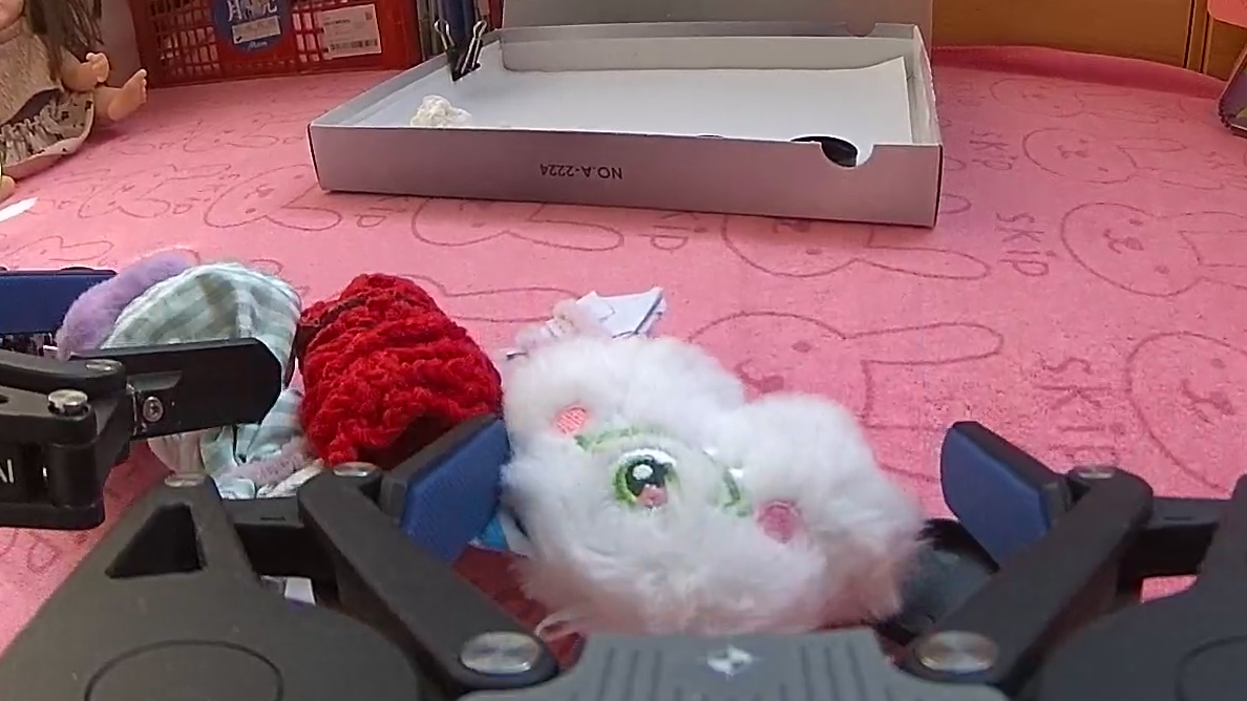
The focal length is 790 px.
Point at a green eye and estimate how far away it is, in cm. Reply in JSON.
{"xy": [649, 479], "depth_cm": 13.6}
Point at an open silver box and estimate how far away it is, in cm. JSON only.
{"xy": [626, 175], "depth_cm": 31.6}
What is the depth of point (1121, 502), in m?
0.081
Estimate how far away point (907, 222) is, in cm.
30.6
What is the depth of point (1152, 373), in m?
0.215
